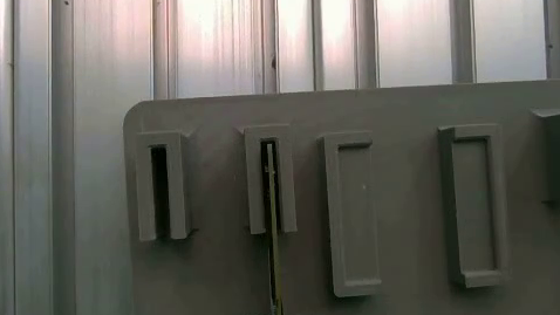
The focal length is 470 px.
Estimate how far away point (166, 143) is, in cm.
15.6
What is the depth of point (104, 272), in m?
0.178
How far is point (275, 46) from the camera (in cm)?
18.4
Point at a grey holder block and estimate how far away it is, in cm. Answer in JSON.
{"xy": [473, 182], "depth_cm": 17.1}
